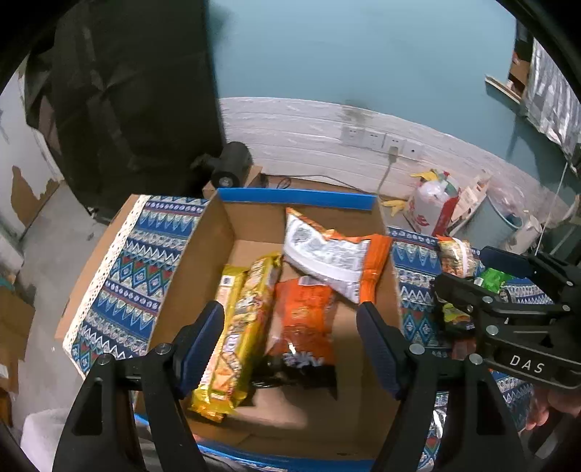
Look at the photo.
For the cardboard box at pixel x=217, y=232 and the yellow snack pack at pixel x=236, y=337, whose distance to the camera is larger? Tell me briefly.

My answer is the cardboard box.

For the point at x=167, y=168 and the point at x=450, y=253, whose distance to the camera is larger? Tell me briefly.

My answer is the point at x=167, y=168.

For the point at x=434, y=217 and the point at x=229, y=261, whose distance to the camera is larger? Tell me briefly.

My answer is the point at x=434, y=217.

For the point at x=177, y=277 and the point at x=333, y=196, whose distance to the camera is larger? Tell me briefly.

My answer is the point at x=333, y=196.

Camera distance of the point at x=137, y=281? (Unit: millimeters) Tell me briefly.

About 330 millimetres.

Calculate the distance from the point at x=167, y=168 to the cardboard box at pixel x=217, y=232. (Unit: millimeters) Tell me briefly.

Approximately 468 millimetres.

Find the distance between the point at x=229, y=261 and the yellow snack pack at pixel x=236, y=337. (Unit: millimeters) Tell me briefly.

Looks like 151 millimetres.

